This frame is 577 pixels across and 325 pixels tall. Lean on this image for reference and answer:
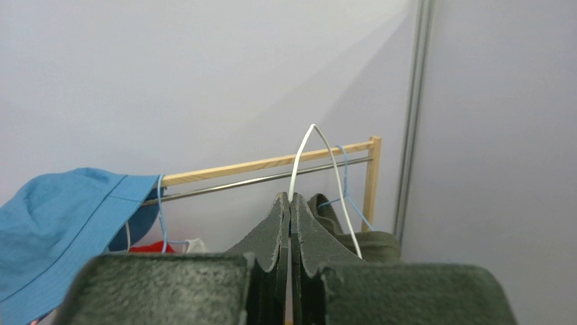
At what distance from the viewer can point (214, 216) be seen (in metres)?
0.695

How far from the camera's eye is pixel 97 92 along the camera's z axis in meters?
0.520

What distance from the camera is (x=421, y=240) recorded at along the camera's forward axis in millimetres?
926

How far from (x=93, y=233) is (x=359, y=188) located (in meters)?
0.687

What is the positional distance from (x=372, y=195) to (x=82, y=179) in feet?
1.780

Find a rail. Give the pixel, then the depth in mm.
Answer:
[271,162], 519 mm

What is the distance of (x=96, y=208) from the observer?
383 millimetres

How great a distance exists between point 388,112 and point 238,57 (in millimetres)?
453

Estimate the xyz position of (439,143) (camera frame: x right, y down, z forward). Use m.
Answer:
(0.412, -0.060, 0.815)

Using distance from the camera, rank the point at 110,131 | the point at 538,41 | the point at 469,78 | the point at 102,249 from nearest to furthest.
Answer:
the point at 102,249
the point at 110,131
the point at 538,41
the point at 469,78

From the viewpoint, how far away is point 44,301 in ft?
1.110

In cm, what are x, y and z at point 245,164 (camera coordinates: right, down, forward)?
(-8.0, -0.1, 50.3)

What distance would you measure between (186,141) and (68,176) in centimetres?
23.7

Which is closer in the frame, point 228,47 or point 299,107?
point 228,47

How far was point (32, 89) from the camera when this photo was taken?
0.482 metres

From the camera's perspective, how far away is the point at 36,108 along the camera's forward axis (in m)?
0.491

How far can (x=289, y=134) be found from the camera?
0.713 m

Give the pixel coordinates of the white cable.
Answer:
(297, 158)

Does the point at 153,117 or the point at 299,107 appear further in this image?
the point at 299,107
